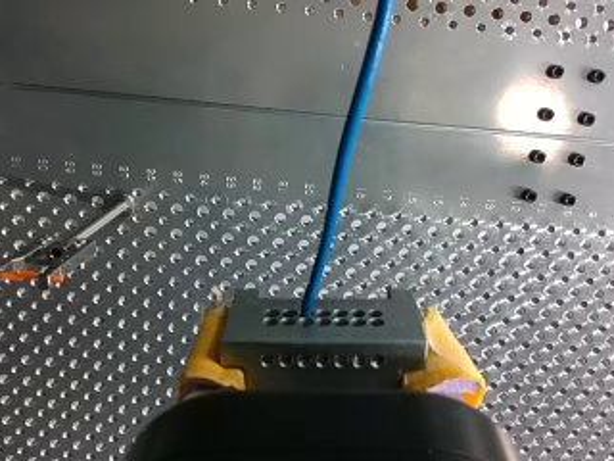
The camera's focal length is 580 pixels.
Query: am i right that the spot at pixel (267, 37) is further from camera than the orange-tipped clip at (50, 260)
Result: Yes.
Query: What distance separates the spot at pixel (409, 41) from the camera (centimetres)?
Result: 41.2 centimetres.
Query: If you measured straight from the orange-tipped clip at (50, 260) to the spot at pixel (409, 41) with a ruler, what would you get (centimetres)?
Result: 27.6 centimetres.
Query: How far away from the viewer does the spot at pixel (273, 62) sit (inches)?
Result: 16.4 inches.
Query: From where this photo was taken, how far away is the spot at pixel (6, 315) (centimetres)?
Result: 47.2 centimetres.
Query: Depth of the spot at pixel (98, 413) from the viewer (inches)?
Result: 19.5 inches.
